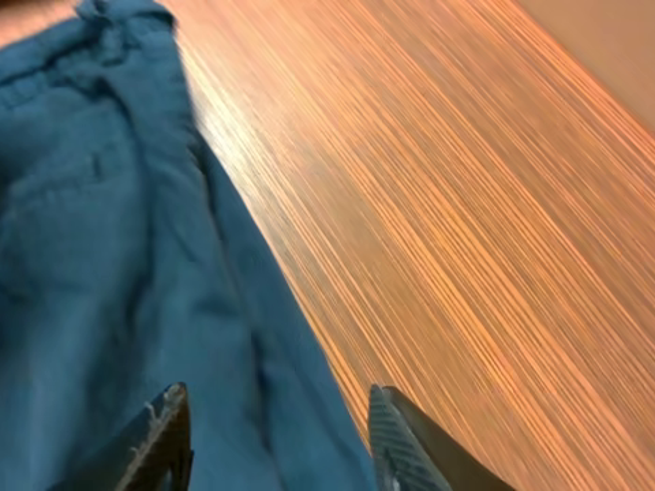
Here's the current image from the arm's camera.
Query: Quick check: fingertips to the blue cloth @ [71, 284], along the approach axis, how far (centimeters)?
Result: 8.9
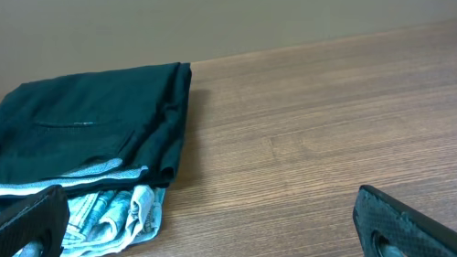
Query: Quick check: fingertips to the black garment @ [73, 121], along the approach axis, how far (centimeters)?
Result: 25.3
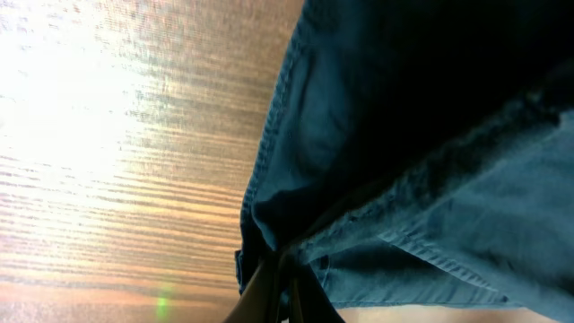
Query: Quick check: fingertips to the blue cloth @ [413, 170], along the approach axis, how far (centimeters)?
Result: 3.8
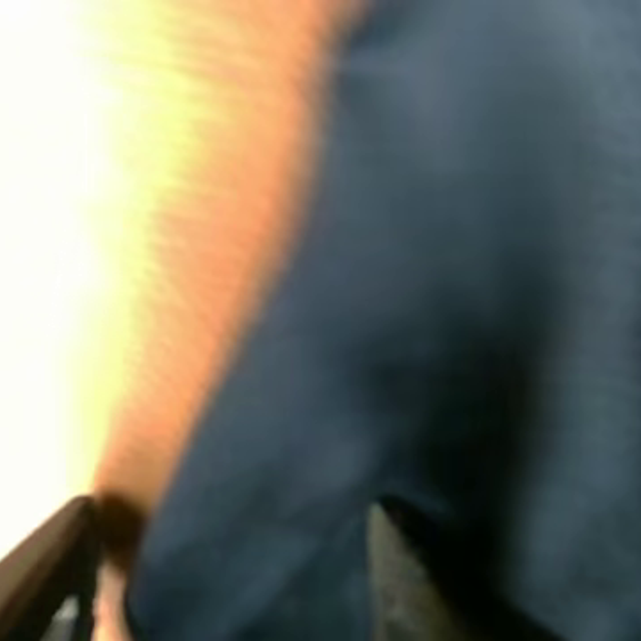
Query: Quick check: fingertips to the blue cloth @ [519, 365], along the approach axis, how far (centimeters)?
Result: 1.8
